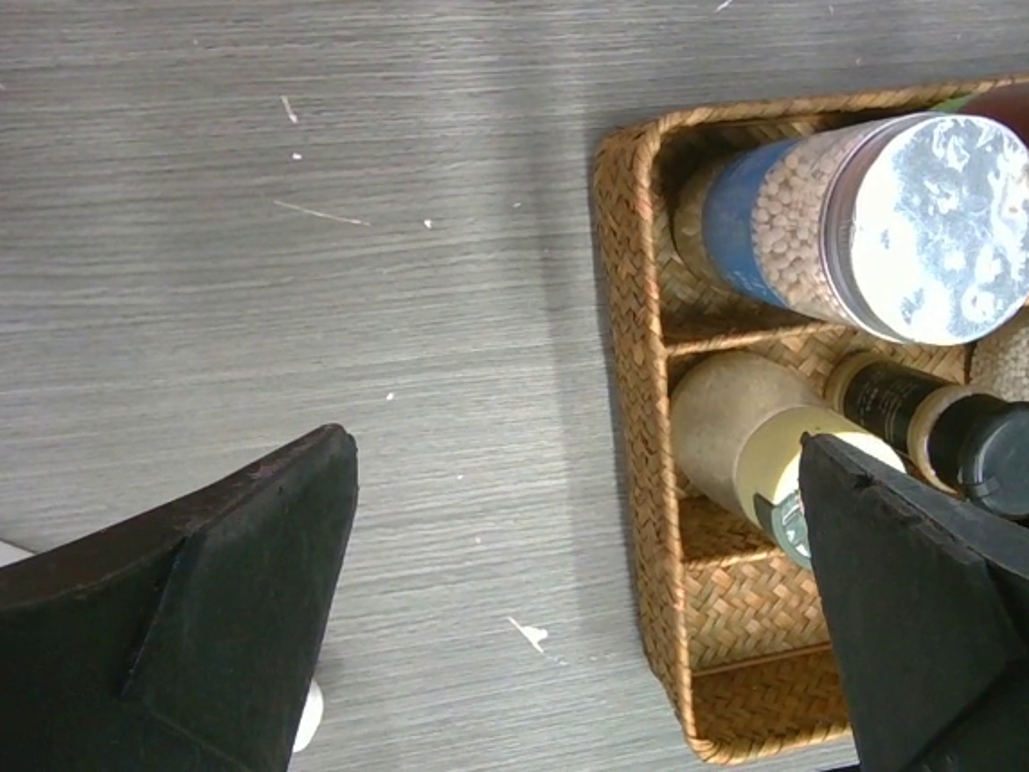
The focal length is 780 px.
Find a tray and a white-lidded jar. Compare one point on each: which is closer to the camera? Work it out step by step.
Tray: at (733, 628), depth ≈ 36.8 cm
White-lidded jar: at (749, 407), depth ≈ 28.4 cm
Compare the depths: 28.4 < 36.8
Closer to the camera: white-lidded jar
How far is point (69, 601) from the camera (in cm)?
6.7
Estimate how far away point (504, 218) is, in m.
0.320
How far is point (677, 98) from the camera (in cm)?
32.3
